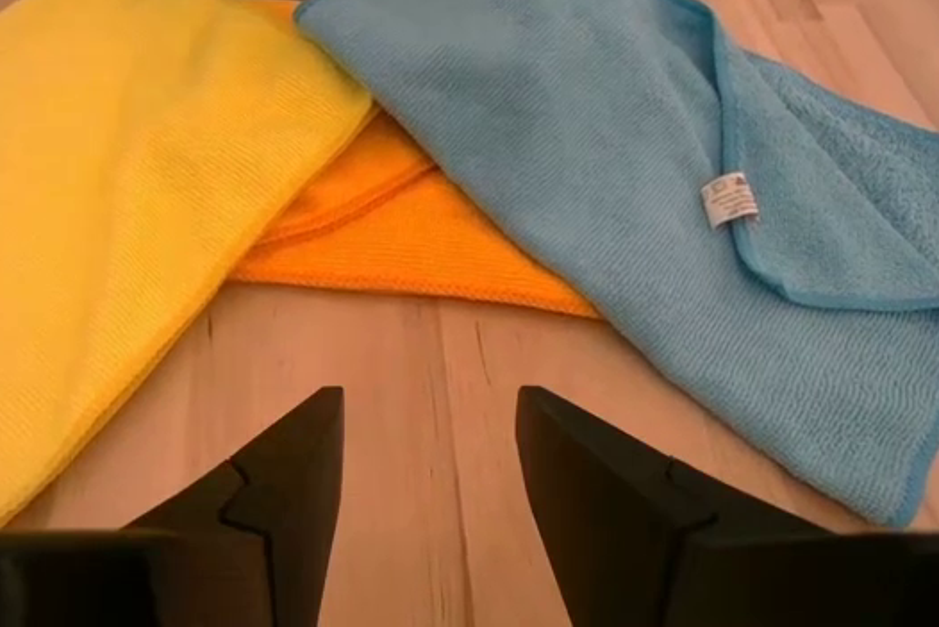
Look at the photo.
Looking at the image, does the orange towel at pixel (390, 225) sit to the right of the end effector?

No.

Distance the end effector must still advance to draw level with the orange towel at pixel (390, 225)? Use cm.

13.6

